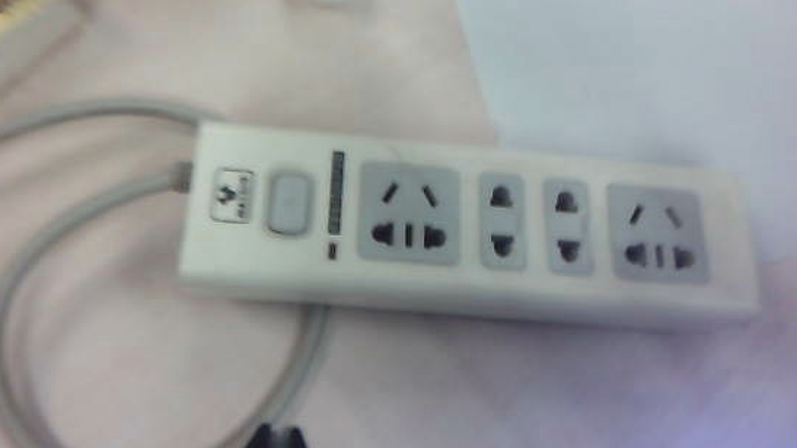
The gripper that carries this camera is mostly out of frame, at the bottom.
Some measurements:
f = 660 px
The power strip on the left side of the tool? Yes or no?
No
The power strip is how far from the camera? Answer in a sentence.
The power strip lies at roughly 222 millimetres from the camera.
